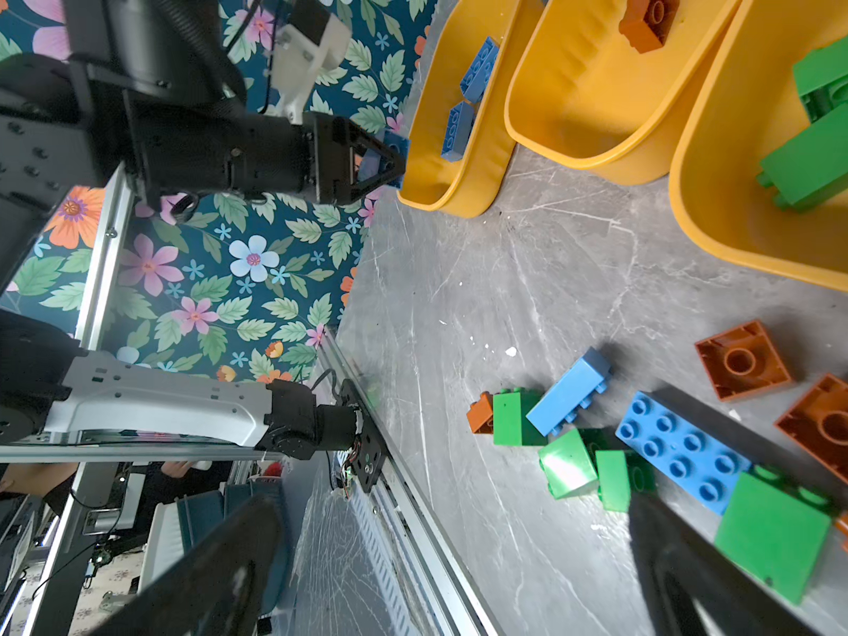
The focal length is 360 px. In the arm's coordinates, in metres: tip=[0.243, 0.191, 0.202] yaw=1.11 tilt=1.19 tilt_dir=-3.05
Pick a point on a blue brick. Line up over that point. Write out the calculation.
Blue brick: pixel (696, 460)
Where the gripper would land: (697, 497)
Error right in the image ≈ 0.003 m
Error up in the image ≈ 0.017 m
Image right, in the arm's axes = (cos(yaw), sin(yaw)) = (cos(1.11), sin(1.11)) = (0.445, 0.896)
Image up, in the arm's axes = (-sin(yaw), cos(yaw)) = (-0.896, 0.445)
Move = error right × image right + error up × image up = 0.003 × (0.445, 0.896) + 0.017 × (-0.896, 0.445) = (-0.014, 0.010) m
Target = tip + move = (0.243, 0.191) + (-0.014, 0.010) = (0.229, 0.201) m
Distance to move = √((-0.014)² + 0.010²) = 0.017 m
Lined up to begin with (within 0.02 m)? 0.017 < 0.02, so yes
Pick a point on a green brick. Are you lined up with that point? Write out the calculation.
Green brick: pixel (773, 528)
Where the gripper would land: (697, 497)
Error right in the image ≈ 0.029 m
Error up in the image ≈ -0.011 m
Image right, in the arm's axes = (cos(yaw), sin(yaw)) = (cos(1.11), sin(1.11)) = (0.445, 0.896)
Image up, in the arm's axes = (-sin(yaw), cos(yaw)) = (-0.896, 0.445)
Move = error right × image right + error up × image up = 0.029 × (0.445, 0.896) + (-0.011) × (-0.896, 0.445) = (0.023, 0.021) m
Target = tip + move = (0.243, 0.191) + (0.023, 0.021) = (0.266, 0.212) m
Distance to move = √(0.023² + 0.021²) = 0.031 m
Lined up (within 0.02 m)? 0.031 ≥ 0.02, so no
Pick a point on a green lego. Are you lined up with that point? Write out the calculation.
Green lego: pixel (840, 151)
Where the gripper would land: (697, 497)
Error right in the image ≈ 0.104 m
Error up in the image ≈ 0.142 m
Image right, in the arm's axes = (cos(yaw), sin(yaw)) = (cos(1.11), sin(1.11)) = (0.445, 0.896)
Image up, in the arm's axes = (-sin(yaw), cos(yaw)) = (-0.896, 0.445)
Move = error right × image right + error up × image up = 0.104 × (0.445, 0.896) + 0.142 × (-0.896, 0.445) = (-0.081, 0.156) m
Target = tip + move = (0.243, 0.191) + (-0.081, 0.156) = (0.162, 0.347) m
Distance to move = √((-0.081)² + 0.156²) = 0.176 m
Lined up (within 0.02 m)? 0.176 ≥ 0.02, so no
